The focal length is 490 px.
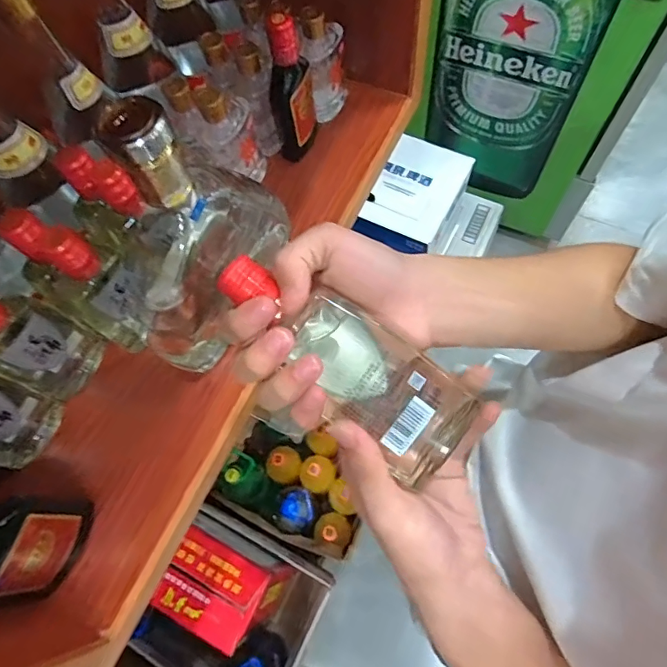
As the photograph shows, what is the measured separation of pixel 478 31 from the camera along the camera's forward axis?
1111 mm

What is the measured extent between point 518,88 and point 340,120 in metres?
0.840

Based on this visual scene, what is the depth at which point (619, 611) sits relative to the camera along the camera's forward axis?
0.274 meters

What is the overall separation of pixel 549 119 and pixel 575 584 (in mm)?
1285

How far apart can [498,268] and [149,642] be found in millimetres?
1112

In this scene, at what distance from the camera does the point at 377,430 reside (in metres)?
0.287

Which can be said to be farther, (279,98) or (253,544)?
(253,544)

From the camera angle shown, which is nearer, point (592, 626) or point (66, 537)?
point (592, 626)

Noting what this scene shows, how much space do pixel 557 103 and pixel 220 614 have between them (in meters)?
1.360

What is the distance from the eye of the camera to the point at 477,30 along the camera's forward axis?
3.646 feet

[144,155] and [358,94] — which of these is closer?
[144,155]

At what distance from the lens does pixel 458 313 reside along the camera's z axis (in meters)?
0.302

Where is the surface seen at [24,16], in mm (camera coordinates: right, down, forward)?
(-228, -235, 347)

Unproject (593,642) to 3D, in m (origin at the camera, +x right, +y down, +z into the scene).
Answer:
(0.145, 0.170, 0.282)

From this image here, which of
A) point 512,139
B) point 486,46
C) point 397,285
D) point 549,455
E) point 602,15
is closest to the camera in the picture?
point 397,285

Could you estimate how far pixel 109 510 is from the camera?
51.2 cm

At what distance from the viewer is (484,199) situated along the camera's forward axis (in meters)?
1.575

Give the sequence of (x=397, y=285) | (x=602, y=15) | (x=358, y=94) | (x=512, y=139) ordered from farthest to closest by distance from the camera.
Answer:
(x=512, y=139) > (x=602, y=15) > (x=358, y=94) > (x=397, y=285)

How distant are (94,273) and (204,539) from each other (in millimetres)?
659

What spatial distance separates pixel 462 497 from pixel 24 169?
1.345 feet

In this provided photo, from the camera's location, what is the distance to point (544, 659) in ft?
1.012

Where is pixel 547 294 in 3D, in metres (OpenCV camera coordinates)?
(0.153, -0.029, 0.339)

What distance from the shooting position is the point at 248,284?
26.9cm
